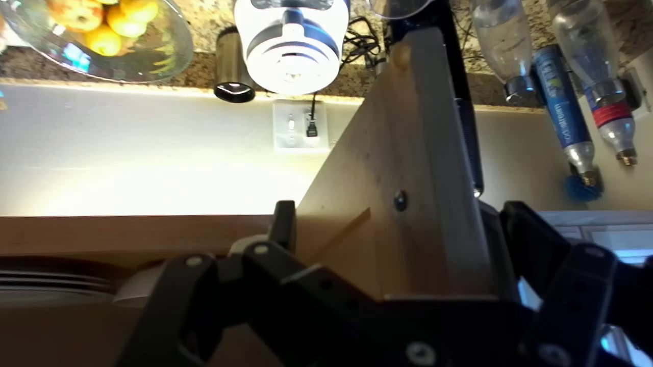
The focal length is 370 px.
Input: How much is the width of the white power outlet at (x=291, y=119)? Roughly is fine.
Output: About 128 millimeters
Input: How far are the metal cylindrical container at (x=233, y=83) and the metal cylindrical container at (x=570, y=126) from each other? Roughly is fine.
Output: About 793 millimeters
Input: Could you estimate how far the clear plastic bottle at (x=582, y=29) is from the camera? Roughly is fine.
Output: About 728 millimeters
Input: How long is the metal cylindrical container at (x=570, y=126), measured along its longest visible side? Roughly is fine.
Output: About 366 millimeters
